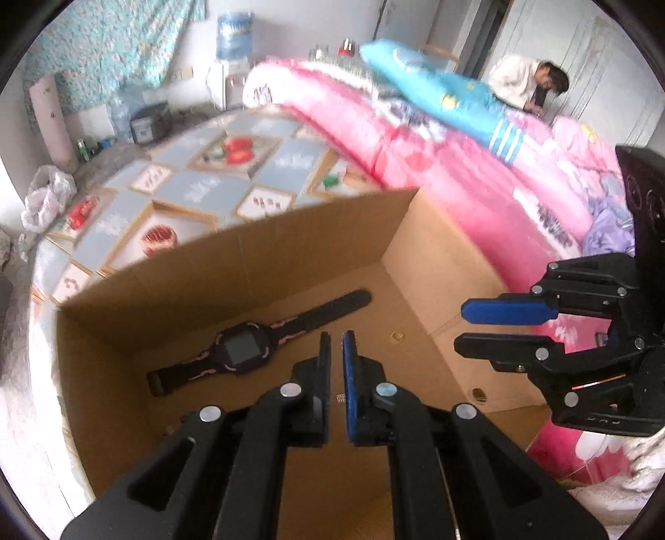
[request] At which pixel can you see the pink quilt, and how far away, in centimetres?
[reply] [437, 174], 36.2cm
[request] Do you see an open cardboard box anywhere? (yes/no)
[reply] yes
